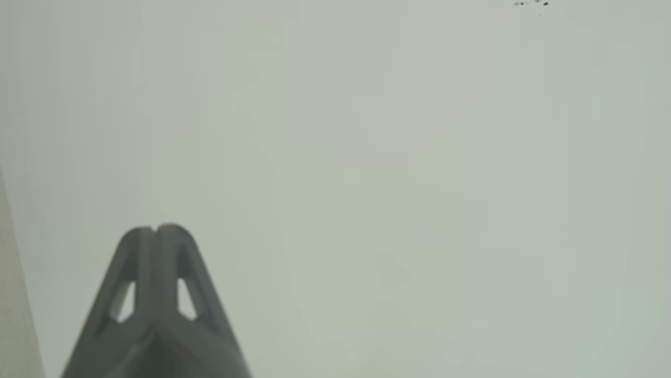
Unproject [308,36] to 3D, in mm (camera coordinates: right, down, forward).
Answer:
(-29, -158, 612)

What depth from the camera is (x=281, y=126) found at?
25.98 inches

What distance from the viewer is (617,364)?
0.905 meters

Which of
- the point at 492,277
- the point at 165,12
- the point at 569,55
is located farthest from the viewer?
the point at 492,277

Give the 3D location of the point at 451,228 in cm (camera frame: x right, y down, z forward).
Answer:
(13.3, 4.7, 75.0)

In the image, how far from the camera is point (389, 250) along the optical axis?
0.758 m

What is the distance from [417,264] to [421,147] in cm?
15.8

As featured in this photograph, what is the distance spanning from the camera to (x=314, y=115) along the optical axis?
26.05 inches

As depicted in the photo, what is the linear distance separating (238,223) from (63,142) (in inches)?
9.34

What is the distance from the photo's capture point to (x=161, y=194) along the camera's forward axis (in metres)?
0.677

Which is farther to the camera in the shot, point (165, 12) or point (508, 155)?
point (508, 155)

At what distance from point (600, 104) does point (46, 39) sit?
587 millimetres

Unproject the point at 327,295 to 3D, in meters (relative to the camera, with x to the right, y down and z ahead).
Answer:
(-0.013, 0.140, 0.780)

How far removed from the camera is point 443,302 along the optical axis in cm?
80.2

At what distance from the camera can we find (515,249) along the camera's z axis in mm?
774

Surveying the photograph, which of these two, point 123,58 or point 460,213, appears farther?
point 460,213

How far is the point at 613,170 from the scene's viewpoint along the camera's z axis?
73.9cm

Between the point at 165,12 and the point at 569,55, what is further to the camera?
the point at 569,55

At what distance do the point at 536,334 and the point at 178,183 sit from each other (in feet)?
1.714

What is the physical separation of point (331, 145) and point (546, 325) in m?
0.394

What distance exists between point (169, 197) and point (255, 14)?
240mm

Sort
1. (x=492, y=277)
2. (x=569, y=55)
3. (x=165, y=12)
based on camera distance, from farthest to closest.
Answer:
(x=492, y=277) → (x=569, y=55) → (x=165, y=12)

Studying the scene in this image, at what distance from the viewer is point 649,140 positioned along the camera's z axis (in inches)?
28.52
